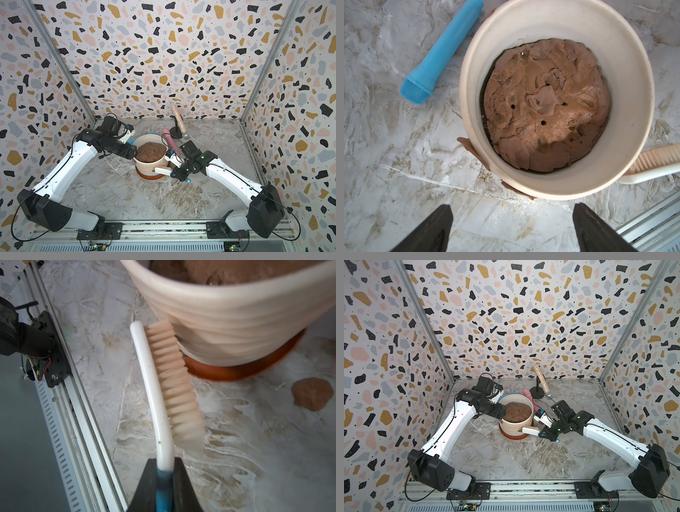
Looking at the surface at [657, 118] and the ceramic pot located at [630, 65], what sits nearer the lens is the ceramic pot located at [630, 65].
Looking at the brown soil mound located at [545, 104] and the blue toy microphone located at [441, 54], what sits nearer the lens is the brown soil mound.
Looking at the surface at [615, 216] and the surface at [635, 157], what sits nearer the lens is the surface at [635, 157].
